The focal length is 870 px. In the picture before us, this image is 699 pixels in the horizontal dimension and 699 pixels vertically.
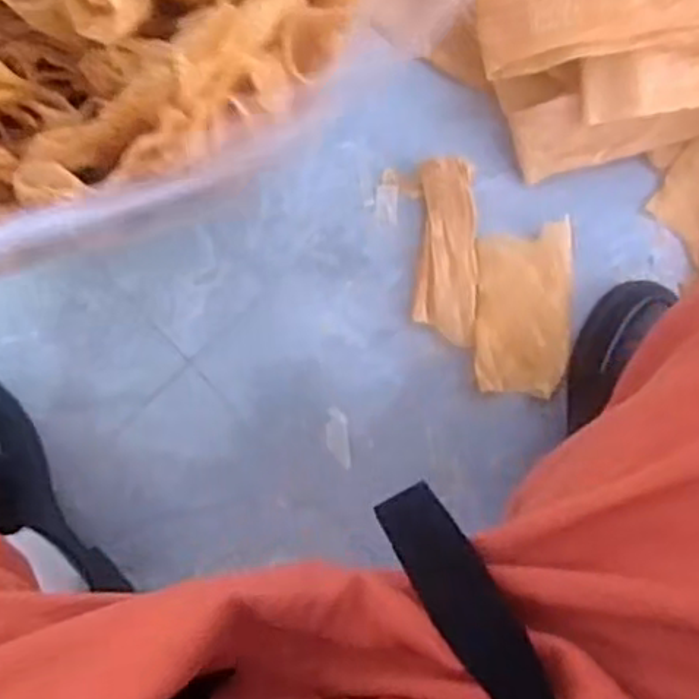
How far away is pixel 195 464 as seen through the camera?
0.69 m

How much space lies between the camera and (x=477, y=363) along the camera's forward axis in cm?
69.8

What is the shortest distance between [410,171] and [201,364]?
0.753 feet

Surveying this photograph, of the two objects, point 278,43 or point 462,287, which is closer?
point 278,43

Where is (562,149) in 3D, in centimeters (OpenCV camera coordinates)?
(16.7, -16.0, 69.0)

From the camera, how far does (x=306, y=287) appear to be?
0.69m

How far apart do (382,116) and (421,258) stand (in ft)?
0.40

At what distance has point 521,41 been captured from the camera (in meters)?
0.65

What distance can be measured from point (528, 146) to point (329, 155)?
0.16 meters

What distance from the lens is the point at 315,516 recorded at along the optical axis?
2.268 feet

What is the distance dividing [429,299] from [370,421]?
0.11 meters

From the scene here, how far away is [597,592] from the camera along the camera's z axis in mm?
346

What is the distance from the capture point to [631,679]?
33.8 centimetres

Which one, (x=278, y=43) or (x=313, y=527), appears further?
(x=313, y=527)

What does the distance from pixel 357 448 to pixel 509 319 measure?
158 millimetres

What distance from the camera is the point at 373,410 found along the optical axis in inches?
27.35

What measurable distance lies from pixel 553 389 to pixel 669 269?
0.14 metres

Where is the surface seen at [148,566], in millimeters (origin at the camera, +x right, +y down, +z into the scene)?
(-156, 164, 672)

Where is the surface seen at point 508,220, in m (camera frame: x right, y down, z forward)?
(0.127, -0.107, 0.706)

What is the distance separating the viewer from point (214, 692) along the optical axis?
388mm
